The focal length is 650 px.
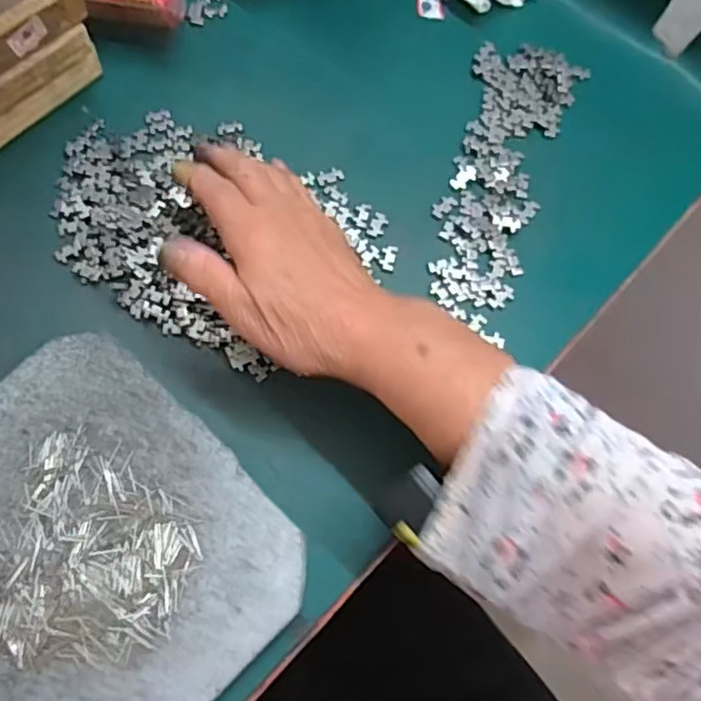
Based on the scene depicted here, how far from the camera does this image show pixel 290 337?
1.055 feet

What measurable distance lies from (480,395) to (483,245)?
155 mm

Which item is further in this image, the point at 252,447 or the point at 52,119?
the point at 52,119

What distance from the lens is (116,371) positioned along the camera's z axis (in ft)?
1.22

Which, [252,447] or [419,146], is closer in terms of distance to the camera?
[252,447]

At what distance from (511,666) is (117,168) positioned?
1.537 ft

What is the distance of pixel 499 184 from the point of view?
17.51 inches

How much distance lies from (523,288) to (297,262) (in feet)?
0.54

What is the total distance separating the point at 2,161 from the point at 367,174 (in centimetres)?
24.9

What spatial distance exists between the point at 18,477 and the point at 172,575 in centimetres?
10.4

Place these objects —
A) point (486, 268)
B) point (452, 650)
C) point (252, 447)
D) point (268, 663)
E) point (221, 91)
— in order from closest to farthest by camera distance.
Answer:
point (268, 663), point (252, 447), point (486, 268), point (221, 91), point (452, 650)

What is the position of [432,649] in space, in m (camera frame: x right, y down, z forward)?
(0.064, 0.238, 0.530)

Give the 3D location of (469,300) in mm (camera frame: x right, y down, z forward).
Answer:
(72, -30, 413)

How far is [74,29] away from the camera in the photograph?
1.324ft

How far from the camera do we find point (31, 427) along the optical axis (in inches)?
14.09

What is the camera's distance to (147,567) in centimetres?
33.1

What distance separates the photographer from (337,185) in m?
0.44

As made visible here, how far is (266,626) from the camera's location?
32.5cm

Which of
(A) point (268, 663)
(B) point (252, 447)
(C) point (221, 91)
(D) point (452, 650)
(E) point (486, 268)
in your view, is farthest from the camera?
(D) point (452, 650)

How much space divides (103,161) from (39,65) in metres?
0.07

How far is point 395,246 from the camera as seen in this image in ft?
1.39

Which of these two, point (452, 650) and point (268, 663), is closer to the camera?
point (268, 663)

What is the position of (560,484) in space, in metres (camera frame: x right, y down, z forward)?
(0.086, 0.056, 0.284)
